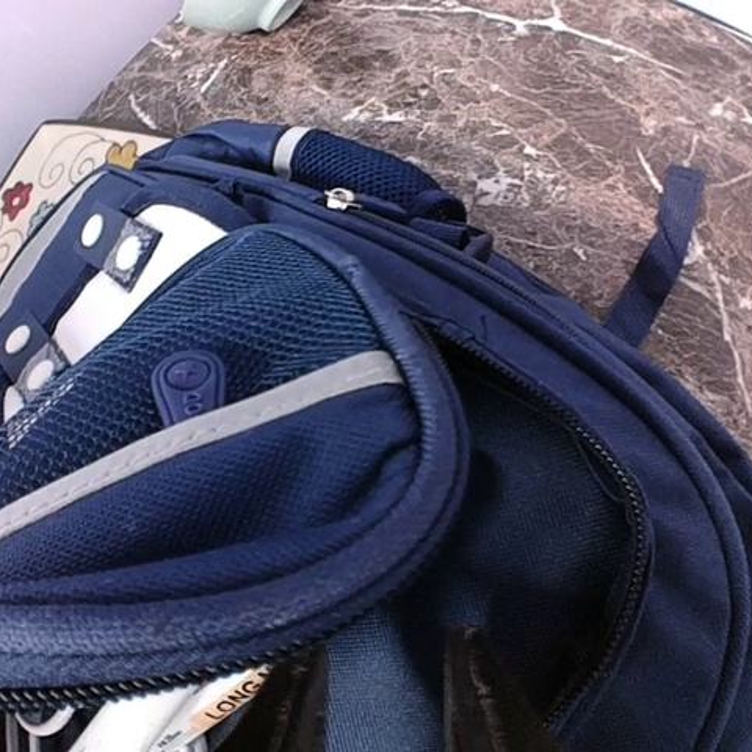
* **TCP to the strap seen at x=635, y=312 along tool axis:** 0.187 meters
* **left/right shift for the strap seen at x=635, y=312:** right 0.130 meters
